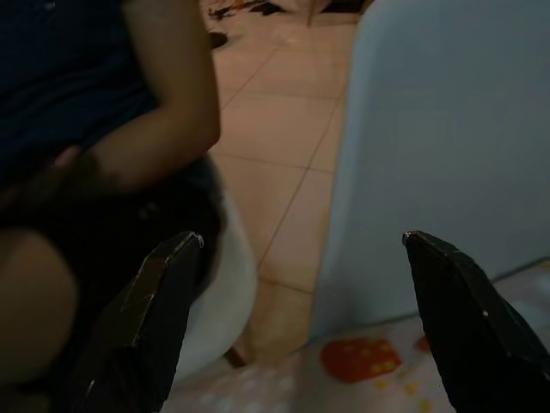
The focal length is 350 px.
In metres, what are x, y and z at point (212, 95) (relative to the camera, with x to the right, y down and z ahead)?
(-0.082, -0.139, 0.441)

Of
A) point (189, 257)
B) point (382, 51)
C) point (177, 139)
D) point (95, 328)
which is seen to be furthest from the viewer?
point (177, 139)

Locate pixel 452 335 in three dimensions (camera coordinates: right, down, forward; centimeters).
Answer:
(4.1, 3.1, 8.2)

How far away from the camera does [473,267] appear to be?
8.3cm

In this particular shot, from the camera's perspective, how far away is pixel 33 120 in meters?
0.369

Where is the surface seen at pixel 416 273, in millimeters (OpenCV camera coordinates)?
(40, 20, 102)

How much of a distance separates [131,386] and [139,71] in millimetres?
412

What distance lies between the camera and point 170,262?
8.6cm

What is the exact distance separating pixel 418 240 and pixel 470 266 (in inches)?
0.78

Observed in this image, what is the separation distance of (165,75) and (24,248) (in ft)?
0.756

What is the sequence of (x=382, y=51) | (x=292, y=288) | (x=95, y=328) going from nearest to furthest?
(x=95, y=328)
(x=382, y=51)
(x=292, y=288)

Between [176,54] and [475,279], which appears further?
[176,54]

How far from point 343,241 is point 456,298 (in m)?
0.292

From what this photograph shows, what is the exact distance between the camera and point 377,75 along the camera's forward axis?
30.6cm

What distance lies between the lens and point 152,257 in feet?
0.286

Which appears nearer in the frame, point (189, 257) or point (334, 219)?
point (189, 257)

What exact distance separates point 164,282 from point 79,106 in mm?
384

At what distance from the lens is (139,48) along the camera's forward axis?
0.391 metres

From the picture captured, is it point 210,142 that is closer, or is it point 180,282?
point 180,282

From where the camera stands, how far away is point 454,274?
3.27 inches

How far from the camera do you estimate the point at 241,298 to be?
493mm

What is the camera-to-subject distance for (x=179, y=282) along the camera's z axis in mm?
91

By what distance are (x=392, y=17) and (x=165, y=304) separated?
299 mm
